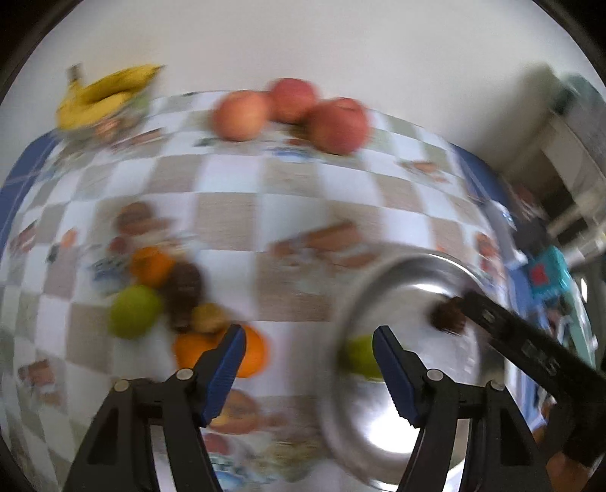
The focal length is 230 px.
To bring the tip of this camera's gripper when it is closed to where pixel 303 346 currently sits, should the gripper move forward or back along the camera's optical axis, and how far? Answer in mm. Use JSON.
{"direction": "forward", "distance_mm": 50}

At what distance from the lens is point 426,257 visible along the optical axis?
20.4 cm

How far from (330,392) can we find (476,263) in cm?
25.6

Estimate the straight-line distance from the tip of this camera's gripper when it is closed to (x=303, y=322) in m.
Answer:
0.060

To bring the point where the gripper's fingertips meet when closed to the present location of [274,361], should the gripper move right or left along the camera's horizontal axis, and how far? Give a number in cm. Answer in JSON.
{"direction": "left", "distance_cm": 2.5}

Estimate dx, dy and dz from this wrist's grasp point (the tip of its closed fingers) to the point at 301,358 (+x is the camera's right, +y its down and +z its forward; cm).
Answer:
(-0.4, 4.0, 4.6)

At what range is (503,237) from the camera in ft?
0.934

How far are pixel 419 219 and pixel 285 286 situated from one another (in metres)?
0.178

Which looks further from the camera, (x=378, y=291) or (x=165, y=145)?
(x=165, y=145)

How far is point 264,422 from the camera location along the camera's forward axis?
149 millimetres

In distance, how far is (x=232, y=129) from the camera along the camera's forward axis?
0.741 ft

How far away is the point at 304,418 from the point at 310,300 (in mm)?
100

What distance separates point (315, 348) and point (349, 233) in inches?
4.47

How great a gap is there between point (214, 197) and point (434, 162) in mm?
355

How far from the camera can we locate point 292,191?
23.0 centimetres

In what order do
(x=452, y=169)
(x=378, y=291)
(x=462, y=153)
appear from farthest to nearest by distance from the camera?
(x=462, y=153) > (x=452, y=169) > (x=378, y=291)

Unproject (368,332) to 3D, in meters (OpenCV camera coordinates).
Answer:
(0.054, 0.059, 0.194)

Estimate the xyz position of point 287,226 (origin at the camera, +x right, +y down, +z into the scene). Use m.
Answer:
(-0.018, -0.037, 0.215)

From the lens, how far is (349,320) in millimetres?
177

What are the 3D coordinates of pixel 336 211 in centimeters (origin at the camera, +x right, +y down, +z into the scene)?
(3.0, -5.5, 23.0)

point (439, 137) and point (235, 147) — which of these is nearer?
point (235, 147)

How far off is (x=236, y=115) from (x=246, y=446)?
0.321 m

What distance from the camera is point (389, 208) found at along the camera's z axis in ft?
0.812

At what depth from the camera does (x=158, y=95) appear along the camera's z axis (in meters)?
0.273

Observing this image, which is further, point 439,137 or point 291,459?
point 439,137

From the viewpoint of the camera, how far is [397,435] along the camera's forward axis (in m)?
0.161

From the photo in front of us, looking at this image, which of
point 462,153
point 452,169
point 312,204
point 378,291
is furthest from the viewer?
point 462,153
